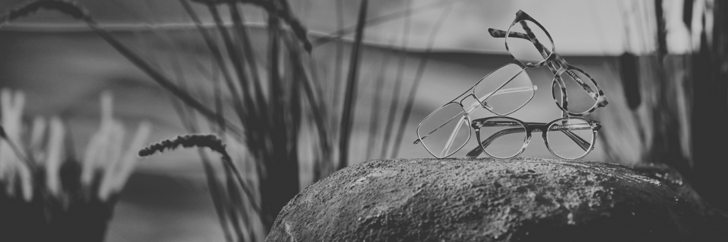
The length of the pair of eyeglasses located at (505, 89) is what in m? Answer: ~0.176 m
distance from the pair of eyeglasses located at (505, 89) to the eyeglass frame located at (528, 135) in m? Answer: ~0.053 m
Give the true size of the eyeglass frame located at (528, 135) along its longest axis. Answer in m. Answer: ~0.120 m
